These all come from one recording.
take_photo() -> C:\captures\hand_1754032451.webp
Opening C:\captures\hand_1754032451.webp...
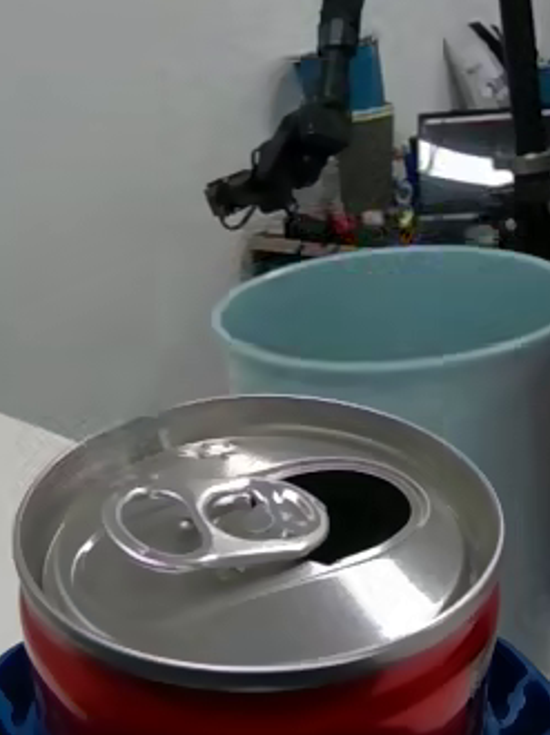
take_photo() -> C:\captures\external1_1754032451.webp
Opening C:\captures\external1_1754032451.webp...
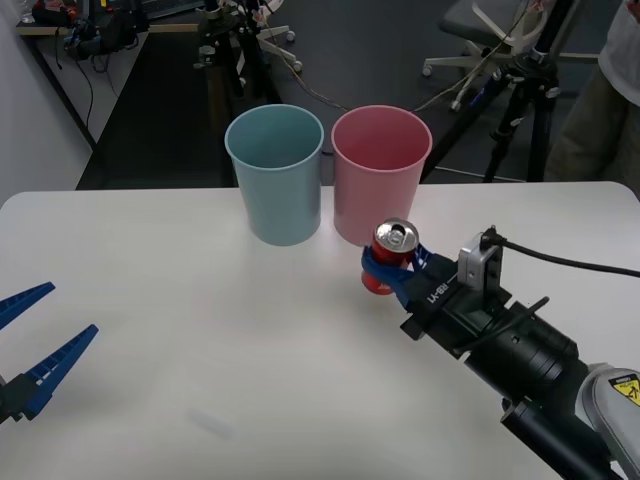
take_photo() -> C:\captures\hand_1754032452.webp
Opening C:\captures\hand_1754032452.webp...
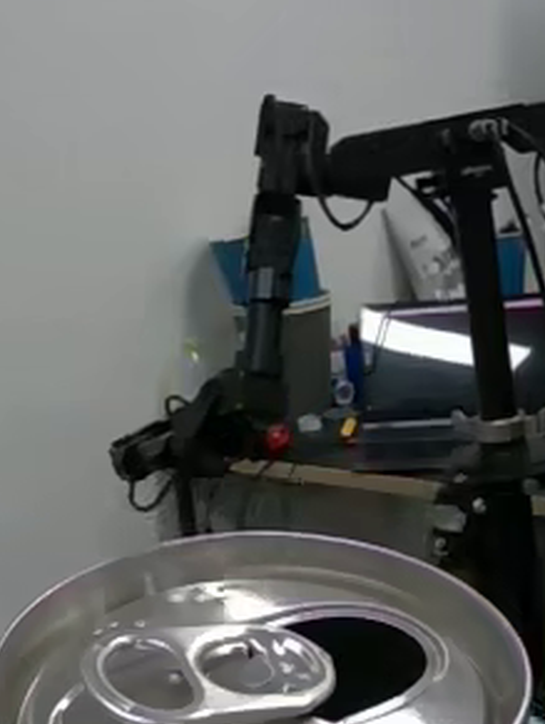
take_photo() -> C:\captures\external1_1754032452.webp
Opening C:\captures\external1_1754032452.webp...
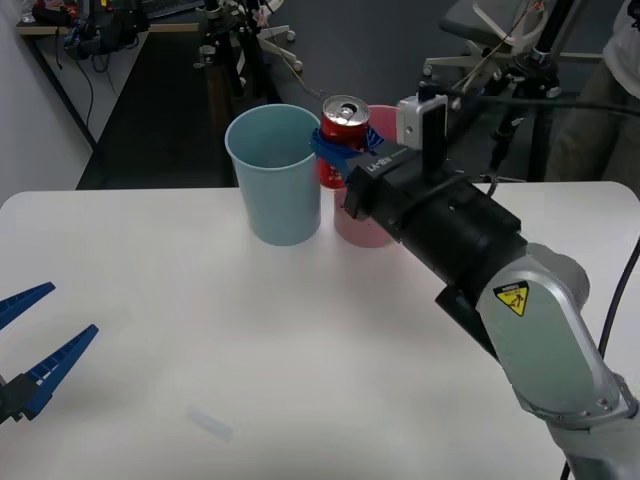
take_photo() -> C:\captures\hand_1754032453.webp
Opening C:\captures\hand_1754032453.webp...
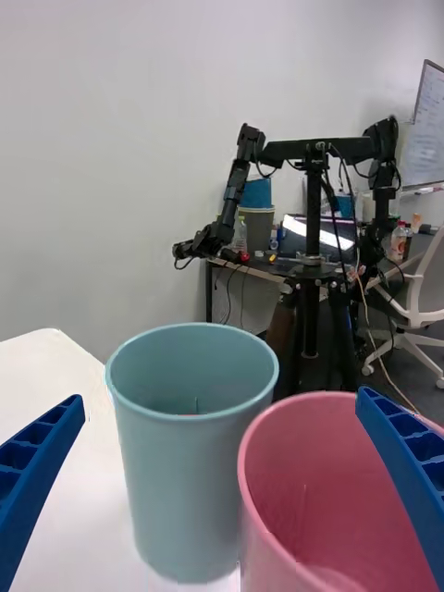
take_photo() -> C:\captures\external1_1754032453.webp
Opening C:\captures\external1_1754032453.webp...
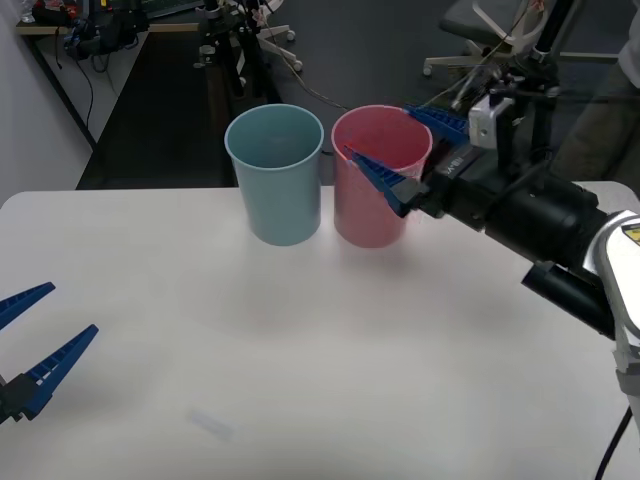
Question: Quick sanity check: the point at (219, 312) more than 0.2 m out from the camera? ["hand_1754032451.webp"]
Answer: Yes

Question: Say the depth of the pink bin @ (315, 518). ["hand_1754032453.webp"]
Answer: 0.34 m

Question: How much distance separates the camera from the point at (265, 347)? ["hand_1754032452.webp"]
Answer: 0.78 m

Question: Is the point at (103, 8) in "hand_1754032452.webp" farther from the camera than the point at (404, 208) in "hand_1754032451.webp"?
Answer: No

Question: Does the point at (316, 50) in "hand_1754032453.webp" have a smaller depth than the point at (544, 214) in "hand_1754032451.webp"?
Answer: No

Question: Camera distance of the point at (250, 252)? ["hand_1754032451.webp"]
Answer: 1.98 m

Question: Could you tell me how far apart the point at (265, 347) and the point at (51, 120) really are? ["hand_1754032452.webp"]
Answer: 1.01 m

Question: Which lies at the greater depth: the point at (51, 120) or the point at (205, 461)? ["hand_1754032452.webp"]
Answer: The point at (51, 120)

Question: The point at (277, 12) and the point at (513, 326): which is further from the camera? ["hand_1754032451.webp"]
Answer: The point at (277, 12)

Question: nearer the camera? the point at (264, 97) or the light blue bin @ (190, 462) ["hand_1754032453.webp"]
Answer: The light blue bin @ (190, 462)

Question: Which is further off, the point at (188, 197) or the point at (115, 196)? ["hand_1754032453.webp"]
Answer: The point at (188, 197)

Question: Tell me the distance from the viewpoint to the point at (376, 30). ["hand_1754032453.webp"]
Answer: 2.49 m

